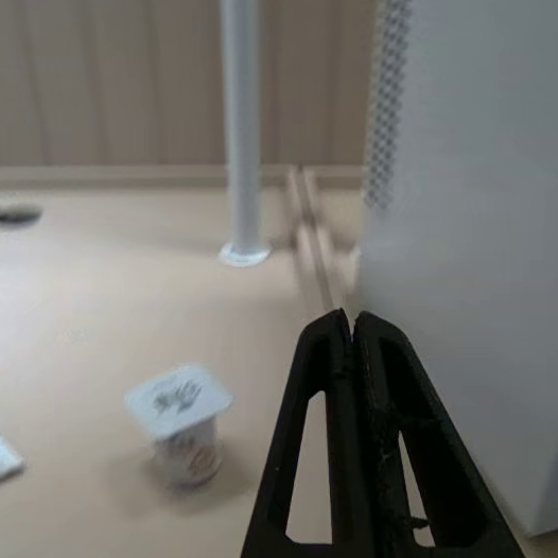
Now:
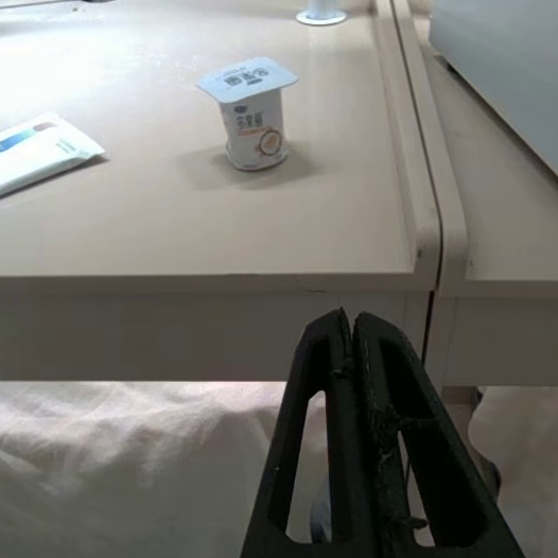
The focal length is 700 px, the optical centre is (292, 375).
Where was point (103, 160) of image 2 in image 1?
[21, 473]
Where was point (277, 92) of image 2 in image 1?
[211, 419]
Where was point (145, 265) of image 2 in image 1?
out of view
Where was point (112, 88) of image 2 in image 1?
[30, 357]
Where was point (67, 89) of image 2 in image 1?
out of view
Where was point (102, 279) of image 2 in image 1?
out of view
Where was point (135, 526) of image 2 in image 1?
out of view
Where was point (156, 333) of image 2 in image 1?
out of view
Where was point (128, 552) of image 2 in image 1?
out of view
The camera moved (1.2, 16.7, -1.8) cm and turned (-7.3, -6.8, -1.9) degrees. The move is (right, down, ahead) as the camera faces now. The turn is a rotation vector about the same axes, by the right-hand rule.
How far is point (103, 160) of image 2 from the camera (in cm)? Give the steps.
Match in image 1: (21, 473)
Lens distortion: small
With the camera's turn undone = (21, 473) rotated by (7.3, 6.8, 1.9) degrees = (113, 374)
Disparity in y = 374 - 160 = 214 px
Pixels from centre = 374 - 375 = -1 px
Depth = (focal length × move down - pixels from centre × move ahead) / disparity = (700 × 16.7 - (-1) × (-1.8)) / 214 = (11690 - 1.8) / 214 = 11688.2 / 214 = 54.6 cm
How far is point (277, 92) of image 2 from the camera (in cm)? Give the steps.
Match in image 1: (211, 419)
Lens distortion: small
With the camera's turn undone = (211, 419) rotated by (7.3, 6.8, 1.9) degrees = (295, 328)
Disparity in y = 328 - 92 = 236 px
Pixels from centre = 328 - 375 = -47 px
Depth = (focal length × move down - pixels from centre × move ahead) / disparity = (700 × 16.7 - (-47) × (-1.8)) / 236 = (11690 - 84.6) / 236 = 11605.4 / 236 = 49.2 cm
